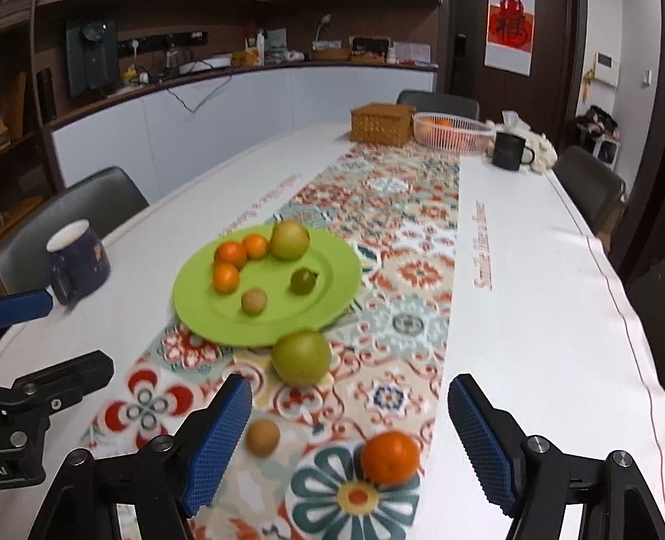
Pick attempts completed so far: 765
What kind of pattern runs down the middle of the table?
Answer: Colourful floral tile designs
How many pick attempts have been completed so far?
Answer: 765 pick attempts
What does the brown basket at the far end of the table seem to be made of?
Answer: It seems to be made of woven wicker.
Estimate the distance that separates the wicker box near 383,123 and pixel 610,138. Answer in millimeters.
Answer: 1632
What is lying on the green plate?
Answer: The plate holds some small orange fruits, a larger yellow-green fruit, a small round brown one and a small dark green one.
